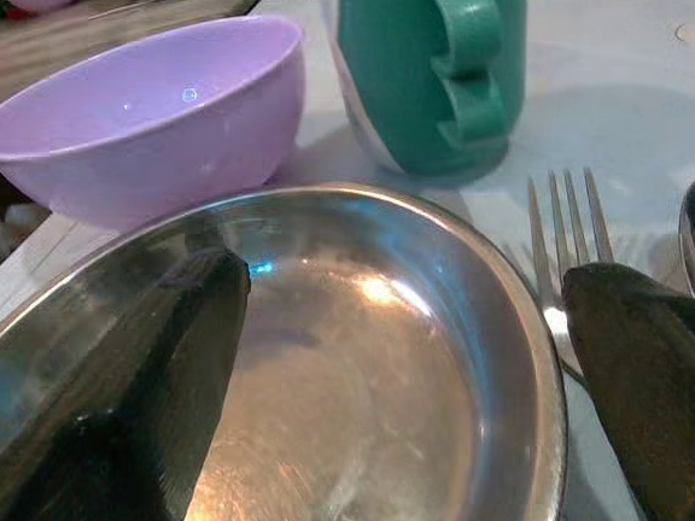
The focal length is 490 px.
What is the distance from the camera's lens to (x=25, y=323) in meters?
0.157

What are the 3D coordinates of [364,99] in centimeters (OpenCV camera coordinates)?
(0.6, -5.8, 17.2)

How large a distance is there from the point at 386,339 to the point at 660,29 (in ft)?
0.853

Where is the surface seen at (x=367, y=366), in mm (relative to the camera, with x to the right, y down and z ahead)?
(6, 31, 143)

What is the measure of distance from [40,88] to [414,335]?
0.217 m

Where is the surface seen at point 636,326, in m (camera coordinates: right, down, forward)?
(0.044, 0.010, 0.072)

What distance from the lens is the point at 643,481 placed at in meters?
0.077

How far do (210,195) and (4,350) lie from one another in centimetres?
8.0

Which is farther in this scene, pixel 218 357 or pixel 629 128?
pixel 629 128

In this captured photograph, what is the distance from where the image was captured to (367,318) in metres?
0.153

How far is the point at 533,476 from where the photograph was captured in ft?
0.275

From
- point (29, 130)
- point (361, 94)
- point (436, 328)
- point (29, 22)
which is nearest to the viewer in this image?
point (436, 328)

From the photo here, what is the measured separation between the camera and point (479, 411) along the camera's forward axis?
0.389ft

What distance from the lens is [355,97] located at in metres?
0.175

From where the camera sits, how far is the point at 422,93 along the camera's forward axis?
0.159 metres

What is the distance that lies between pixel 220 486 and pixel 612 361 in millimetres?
100

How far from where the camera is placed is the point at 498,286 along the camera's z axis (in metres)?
0.118

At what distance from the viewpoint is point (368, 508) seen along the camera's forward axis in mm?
116

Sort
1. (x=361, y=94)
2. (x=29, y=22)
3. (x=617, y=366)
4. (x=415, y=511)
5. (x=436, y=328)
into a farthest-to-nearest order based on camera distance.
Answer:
(x=29, y=22) > (x=361, y=94) > (x=436, y=328) > (x=415, y=511) > (x=617, y=366)

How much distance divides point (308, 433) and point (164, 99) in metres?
0.199

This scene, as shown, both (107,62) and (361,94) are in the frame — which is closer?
(361,94)

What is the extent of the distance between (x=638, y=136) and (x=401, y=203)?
0.121 meters

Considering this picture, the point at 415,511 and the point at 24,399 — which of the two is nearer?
the point at 415,511
